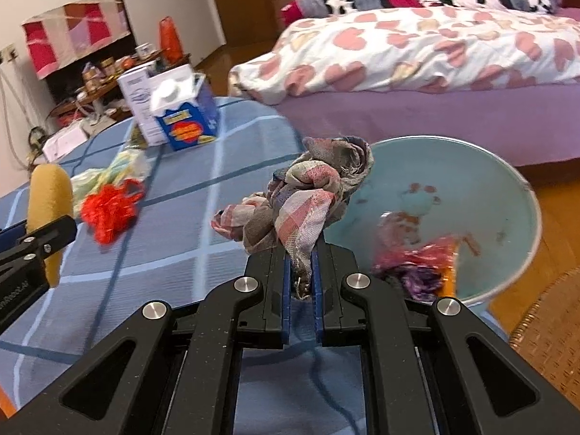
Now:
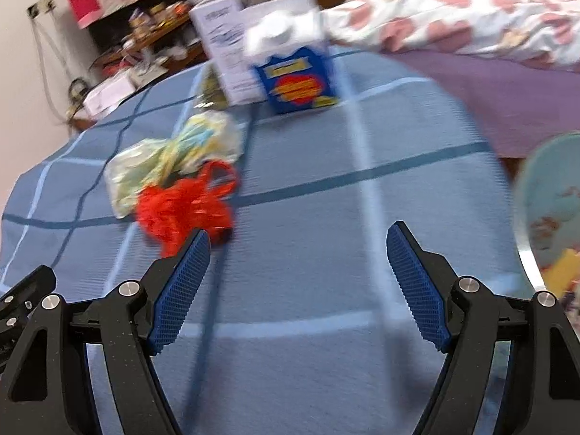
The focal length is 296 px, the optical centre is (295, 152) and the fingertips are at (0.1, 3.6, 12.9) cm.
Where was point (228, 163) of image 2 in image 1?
[139, 181]
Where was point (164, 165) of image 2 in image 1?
[100, 184]
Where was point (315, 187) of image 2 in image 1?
[186, 191]
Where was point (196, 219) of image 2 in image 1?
[113, 208]
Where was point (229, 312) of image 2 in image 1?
[128, 262]
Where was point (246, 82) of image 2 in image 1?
[155, 129]
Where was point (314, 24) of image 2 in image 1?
[192, 86]
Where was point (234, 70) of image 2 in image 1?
[147, 121]
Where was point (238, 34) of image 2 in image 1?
[148, 95]
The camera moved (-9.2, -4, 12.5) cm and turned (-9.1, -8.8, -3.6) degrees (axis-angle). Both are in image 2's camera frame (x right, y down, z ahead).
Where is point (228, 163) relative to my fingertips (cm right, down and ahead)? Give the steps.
In image 1: (139, 181)
Lens distortion: too large to triangulate
Depth by eye ~ 25.4 cm
Right of the camera = (x - centre x) * depth / focal length = (228 - 295) * 25.4 / 296 = -5.7 cm
Down from the camera = (y - centre y) * depth / focal length = (163 - 152) * 25.4 / 296 = 0.9 cm
From the fingertips = (right, down, depth) - fingertips = (-5.7, 0.9, 25.4) - (0.1, 3.6, 12.9) = (-5.8, -2.7, 12.5) cm
Would the fingertips close on that exact spot? no
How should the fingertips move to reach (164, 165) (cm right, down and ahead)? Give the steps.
In image 1: (100, 184)
Lens distortion: too large to triangulate
Depth by eye ~ 25.1 cm
Right of the camera ~ -11.9 cm
Down from the camera ~ 1.1 cm
From the fingertips = (right, down, depth) - fingertips = (-11.9, 1.1, 25.1) - (0.1, 3.6, 12.9) = (-12.0, -2.5, 12.2) cm
Would the fingertips close on that exact spot? no
